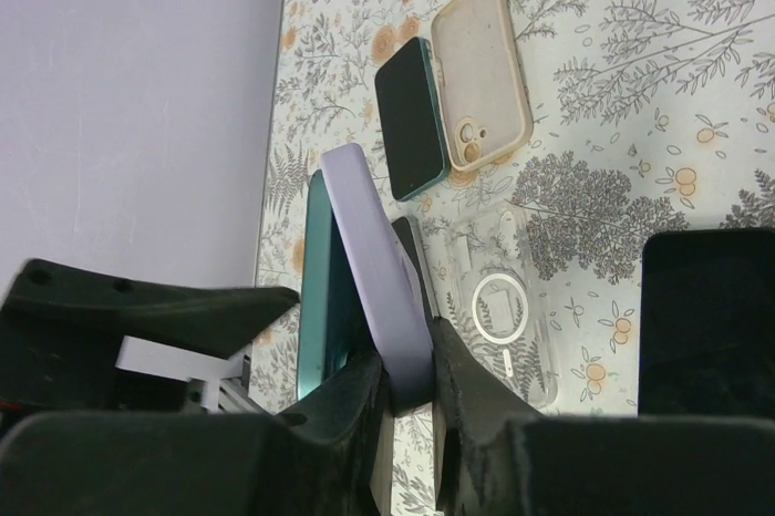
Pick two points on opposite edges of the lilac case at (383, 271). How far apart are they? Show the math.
Real size ≈ 6.9 cm
Edges: (344, 145), (424, 402)
Size in the image = √((424 - 344)² + (402 - 145)²) = 269 px
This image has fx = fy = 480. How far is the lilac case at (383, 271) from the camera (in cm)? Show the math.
Depth = focal length × real size / size in the image = 480 × 6.9 / 269 = 12.3 cm
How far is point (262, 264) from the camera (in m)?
0.685
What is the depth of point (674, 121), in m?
0.281
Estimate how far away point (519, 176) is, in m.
0.362
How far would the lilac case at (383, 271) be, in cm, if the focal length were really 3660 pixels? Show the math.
Depth = focal length × real size / size in the image = 3660 × 6.9 / 269 = 93.9 cm
